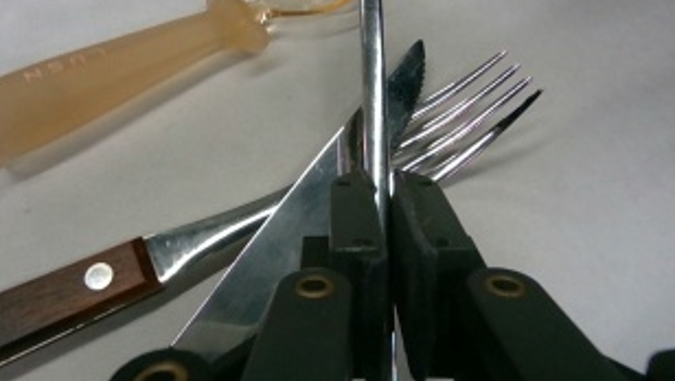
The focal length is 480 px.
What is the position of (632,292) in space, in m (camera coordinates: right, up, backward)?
(0.076, -0.026, -0.122)

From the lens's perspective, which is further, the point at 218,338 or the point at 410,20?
the point at 410,20

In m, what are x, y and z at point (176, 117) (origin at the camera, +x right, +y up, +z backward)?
(-0.045, 0.021, -0.133)

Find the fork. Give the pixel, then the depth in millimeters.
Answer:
[470, 123], 141 millimeters

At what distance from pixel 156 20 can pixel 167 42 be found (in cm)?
1.5

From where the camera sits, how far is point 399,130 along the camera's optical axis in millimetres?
121

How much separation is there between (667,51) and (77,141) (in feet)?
0.633

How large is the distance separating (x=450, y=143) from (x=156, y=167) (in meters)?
0.081

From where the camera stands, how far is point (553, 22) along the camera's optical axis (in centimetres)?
16.5

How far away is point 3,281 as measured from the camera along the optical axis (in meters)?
0.109

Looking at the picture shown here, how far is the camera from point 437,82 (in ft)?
0.484

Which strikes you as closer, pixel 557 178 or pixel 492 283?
pixel 492 283

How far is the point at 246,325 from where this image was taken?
0.086m

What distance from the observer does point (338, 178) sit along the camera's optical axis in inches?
3.99

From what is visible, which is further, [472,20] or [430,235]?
[472,20]

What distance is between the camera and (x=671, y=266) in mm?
127

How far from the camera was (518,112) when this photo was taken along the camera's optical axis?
0.476 ft
